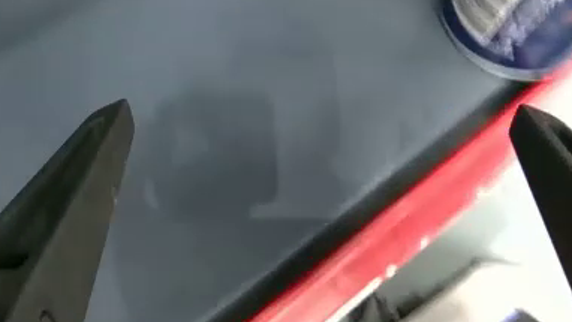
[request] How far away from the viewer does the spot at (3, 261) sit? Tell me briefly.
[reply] I'd say 0.083 metres.
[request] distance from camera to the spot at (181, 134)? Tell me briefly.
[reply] Estimated at 0.197 metres.
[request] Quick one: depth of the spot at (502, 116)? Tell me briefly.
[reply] Somewhere near 0.205 metres.
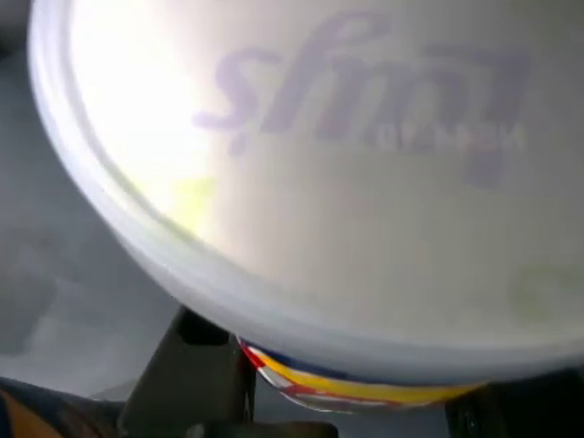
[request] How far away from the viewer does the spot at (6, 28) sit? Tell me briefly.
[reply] I'd say 0.364 metres.
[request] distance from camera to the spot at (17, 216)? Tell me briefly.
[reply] Estimated at 0.279 metres.
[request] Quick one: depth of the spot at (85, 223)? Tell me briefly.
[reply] Somewhere near 0.276 metres.
